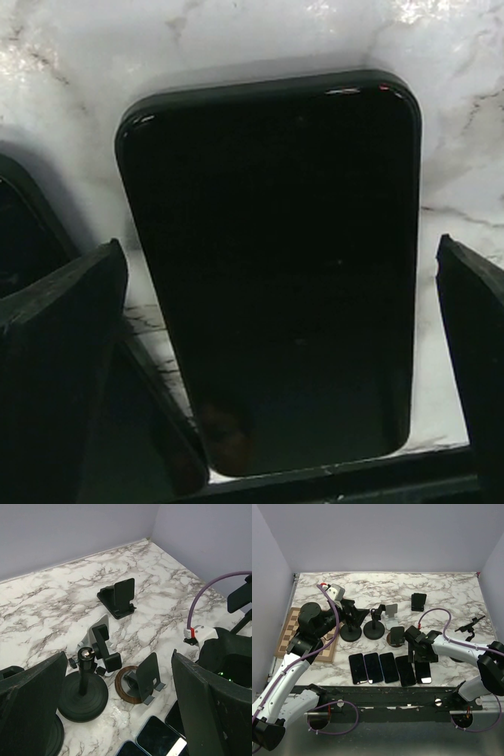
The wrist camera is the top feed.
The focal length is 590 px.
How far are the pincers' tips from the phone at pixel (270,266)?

Around 10 mm, I'd say.

